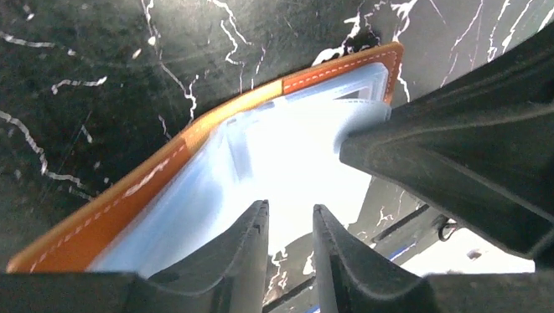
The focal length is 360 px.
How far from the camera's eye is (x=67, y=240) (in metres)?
0.10

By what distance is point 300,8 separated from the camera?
0.12m

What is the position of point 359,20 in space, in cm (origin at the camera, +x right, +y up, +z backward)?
(3.2, 5.2, -13.9)

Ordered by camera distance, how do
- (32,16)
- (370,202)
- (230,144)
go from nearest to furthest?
(32,16)
(230,144)
(370,202)

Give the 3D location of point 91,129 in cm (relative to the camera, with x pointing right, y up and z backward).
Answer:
(-5.4, 0.8, -10.9)

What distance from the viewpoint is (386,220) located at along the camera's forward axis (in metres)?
0.32

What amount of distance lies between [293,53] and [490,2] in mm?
122

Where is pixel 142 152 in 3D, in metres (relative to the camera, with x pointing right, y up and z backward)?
(-0.045, 0.001, -0.124)

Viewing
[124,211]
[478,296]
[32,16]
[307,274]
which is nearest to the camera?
[478,296]

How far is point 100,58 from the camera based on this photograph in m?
0.10

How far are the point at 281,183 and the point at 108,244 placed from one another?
0.08 meters

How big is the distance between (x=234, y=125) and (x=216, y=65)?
24 mm

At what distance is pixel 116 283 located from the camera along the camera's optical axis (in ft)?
0.11

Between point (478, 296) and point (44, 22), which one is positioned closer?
point (478, 296)

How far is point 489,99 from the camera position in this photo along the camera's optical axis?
0.11m

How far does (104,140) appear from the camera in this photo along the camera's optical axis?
11.3cm

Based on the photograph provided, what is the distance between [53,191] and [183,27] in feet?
0.21

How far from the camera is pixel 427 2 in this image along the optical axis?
153mm

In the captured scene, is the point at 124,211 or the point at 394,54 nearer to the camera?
the point at 124,211

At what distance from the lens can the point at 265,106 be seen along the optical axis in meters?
0.14

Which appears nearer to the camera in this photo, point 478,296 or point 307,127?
point 478,296

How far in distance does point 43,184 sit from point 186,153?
0.142 ft
